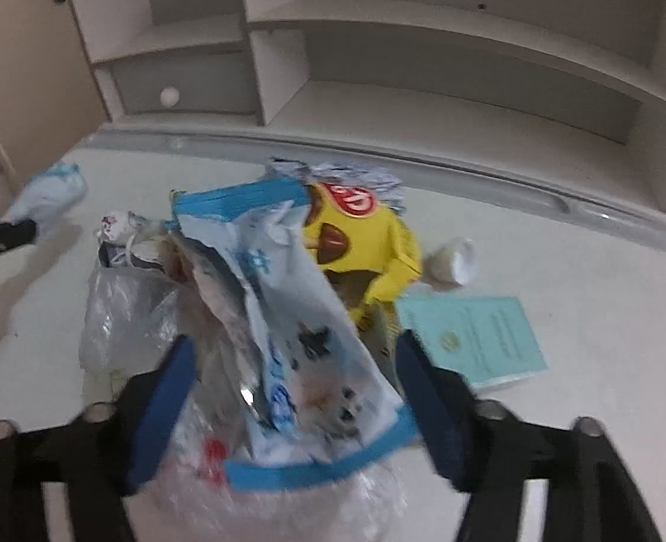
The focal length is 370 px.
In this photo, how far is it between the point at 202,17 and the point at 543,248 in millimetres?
523

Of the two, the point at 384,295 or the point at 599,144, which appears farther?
the point at 599,144

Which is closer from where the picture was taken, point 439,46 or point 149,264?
point 149,264

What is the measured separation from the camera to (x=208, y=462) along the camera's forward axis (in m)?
0.13

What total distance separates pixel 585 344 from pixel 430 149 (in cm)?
23.3

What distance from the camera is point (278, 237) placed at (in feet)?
0.54

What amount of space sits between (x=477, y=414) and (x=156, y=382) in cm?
8.0

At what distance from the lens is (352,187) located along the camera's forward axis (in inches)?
8.67

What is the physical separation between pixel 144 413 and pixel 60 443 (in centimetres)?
2.2

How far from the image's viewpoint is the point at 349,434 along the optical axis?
0.466 feet

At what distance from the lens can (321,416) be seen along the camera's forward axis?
0.484 feet

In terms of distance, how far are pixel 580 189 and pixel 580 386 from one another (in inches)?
8.48

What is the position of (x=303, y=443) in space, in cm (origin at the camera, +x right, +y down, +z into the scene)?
(-1.1, 7.3, 14.2)

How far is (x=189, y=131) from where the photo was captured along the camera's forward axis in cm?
38.5

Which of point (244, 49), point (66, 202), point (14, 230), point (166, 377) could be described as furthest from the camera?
point (244, 49)

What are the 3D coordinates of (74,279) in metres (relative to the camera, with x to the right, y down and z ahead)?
(-0.216, 0.010, 0.251)

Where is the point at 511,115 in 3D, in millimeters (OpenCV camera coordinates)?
(234, -193, 398)

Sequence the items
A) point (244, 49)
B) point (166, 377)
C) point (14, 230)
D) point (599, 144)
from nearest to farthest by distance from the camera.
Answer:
point (166, 377), point (14, 230), point (244, 49), point (599, 144)

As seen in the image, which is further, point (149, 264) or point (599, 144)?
point (599, 144)

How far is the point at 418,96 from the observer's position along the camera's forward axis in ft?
1.39

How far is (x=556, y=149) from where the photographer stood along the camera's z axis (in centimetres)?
35.2

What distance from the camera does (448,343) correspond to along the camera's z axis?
0.19 meters

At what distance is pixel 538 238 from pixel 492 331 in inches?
4.83
